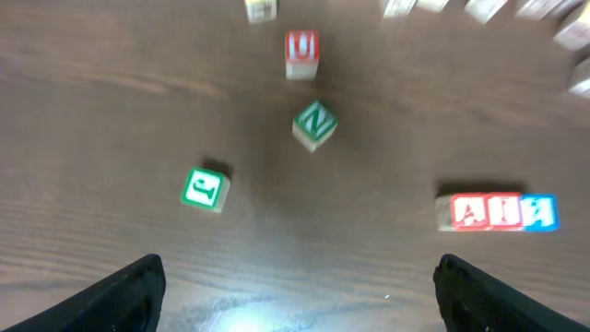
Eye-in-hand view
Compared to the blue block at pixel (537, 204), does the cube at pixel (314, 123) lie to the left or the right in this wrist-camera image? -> left
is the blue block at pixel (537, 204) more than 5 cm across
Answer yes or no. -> no
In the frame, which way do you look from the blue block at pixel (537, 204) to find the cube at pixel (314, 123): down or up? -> up
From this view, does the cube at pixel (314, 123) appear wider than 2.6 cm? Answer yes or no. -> yes
